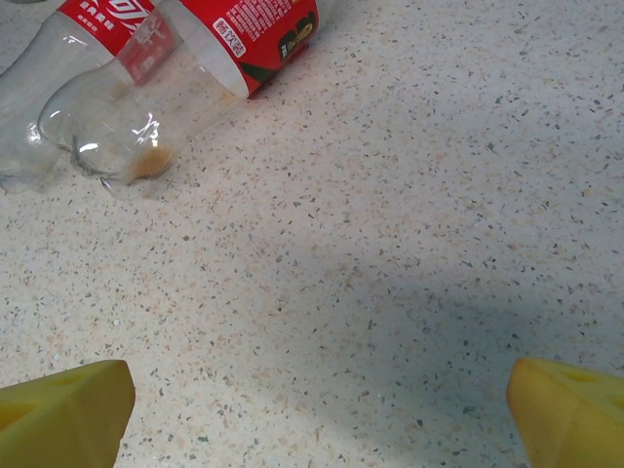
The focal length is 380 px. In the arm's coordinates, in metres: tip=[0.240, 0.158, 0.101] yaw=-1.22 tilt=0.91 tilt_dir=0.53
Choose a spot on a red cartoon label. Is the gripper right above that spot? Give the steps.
Red cartoon label: at (260, 33)
Where the gripper would land: (365, 395)
Gap right in the image ≈ -0.040 m
Gap up in the image ≈ 0.188 m
Image right, in the arm's axes = (cos(yaw), sin(yaw)) = (cos(-1.22), sin(-1.22)) = (0.344, -0.939)
Image up, in the arm's axes = (-sin(yaw), cos(yaw)) = (0.939, 0.344)
Move = gap right * image right + gap up * image up = -0.040 * (0.344, -0.939) + 0.188 * (0.939, 0.344) = (0.163, 0.102) m
Target = tip + move = (0.240, 0.158) + (0.163, 0.102) = (0.403, 0.260) m
Distance to move = sqrt(0.163^2 + 0.102^2) = 0.192 m
Lined up (within 0.02 m)? 0.192 >= 0.02, so no
